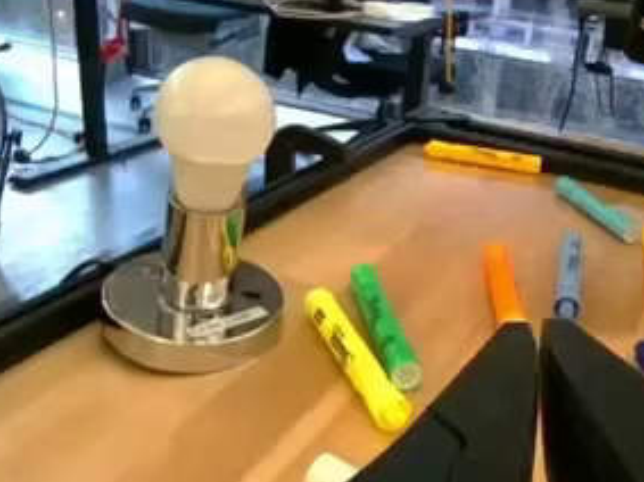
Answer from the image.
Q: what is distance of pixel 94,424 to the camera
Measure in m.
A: 0.392 m
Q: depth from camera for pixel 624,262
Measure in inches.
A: 23.1 in
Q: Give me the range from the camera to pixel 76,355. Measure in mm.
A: 446 mm
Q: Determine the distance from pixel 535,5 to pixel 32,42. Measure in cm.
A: 237.8 cm
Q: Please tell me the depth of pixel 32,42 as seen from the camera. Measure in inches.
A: 148.7 in
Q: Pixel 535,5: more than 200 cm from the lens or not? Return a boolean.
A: true
